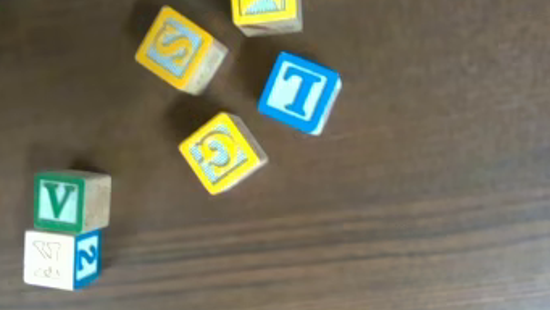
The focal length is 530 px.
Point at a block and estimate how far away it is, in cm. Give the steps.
Pixel: (181, 52)
Opposite edges: (148, 31), (213, 74)
Apparent size = √((213 - 148)² + (74 - 31)²) = 78 px
Actual size ≈ 3.9 cm
Distance = focal length × actual size / apparent size = 530 × 3.9 / 78 = 26.5 cm
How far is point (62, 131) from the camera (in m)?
0.308
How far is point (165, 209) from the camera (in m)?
0.298
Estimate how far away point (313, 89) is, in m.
0.244
